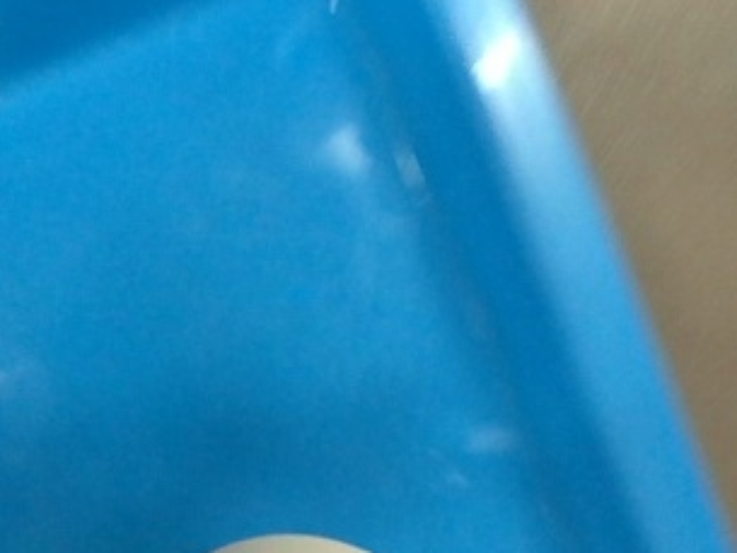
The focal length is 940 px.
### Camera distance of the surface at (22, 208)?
7.4 inches

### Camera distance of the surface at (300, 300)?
7.5 inches

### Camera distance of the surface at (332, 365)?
7.5 inches

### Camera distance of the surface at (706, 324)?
7.7 inches

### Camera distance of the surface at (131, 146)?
7.4 inches

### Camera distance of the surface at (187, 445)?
7.5 inches

